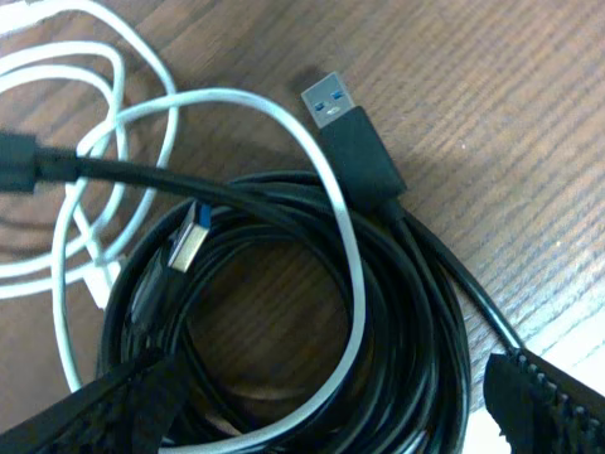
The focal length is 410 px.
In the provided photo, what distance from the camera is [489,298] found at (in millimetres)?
117

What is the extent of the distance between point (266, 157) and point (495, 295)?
0.09m

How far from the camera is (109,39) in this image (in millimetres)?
155

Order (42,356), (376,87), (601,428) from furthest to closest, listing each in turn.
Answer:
(42,356) > (376,87) > (601,428)

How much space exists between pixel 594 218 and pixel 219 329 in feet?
0.41

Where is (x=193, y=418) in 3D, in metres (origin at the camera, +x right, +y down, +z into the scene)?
(-0.033, 0.058, 0.127)

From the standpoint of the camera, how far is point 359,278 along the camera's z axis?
10.5cm

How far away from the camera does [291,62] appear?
0.14m

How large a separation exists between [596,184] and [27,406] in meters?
0.21

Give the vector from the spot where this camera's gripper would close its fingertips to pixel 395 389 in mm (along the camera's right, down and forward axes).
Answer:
(19, 12, 18)

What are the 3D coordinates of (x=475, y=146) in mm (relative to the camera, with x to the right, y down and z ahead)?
(54, -25, 124)

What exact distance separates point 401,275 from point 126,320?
0.08 metres

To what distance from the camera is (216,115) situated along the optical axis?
144 mm

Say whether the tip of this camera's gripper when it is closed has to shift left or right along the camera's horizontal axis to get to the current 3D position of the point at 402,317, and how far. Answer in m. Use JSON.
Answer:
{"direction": "right", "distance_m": 0.021}

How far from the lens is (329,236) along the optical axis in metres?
0.11

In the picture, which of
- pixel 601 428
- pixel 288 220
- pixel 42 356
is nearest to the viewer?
pixel 601 428

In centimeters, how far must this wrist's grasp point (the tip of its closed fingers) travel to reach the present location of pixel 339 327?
3.6

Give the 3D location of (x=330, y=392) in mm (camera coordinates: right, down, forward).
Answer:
(8, 44, 107)

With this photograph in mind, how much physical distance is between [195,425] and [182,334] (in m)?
0.03

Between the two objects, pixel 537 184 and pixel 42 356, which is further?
pixel 42 356

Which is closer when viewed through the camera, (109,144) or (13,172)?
(13,172)

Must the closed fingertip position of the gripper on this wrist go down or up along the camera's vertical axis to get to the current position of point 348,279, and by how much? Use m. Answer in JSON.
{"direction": "up", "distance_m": 0.019}

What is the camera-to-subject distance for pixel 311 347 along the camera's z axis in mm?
133

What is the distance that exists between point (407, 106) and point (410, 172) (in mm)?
21

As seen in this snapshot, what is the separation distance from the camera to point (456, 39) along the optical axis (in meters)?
0.13

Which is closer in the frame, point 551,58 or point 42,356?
point 551,58

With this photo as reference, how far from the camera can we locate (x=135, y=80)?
15.2cm
